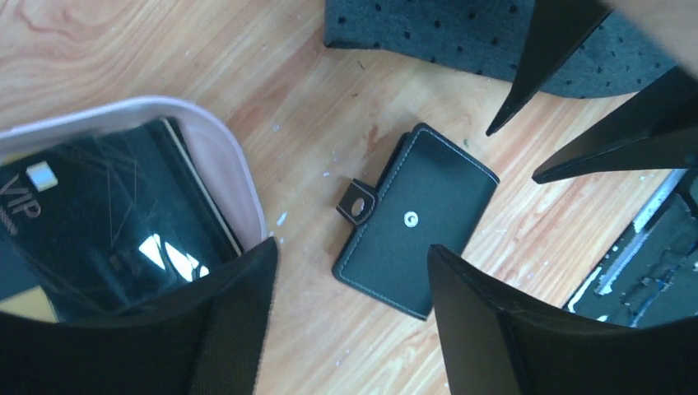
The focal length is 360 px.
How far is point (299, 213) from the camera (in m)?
0.218
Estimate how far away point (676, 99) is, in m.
0.109
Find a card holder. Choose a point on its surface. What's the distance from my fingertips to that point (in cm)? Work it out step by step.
Where the fingertips would meet: pixel (353, 245), depth ≈ 14.9 cm
Card holder: pixel (422, 207), depth ≈ 21.4 cm
Ahead = object depth − fingertip depth = 21.4 − 14.9 = 6.5 cm
Right of the fingertips ≈ 4.1 cm
Down from the fingertips ≈ -1.5 cm
Distance = √(ahead² + right² + down²) = √(6.5² + 4.1² + (-1.5)²) = 7.8 cm
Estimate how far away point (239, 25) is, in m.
0.198
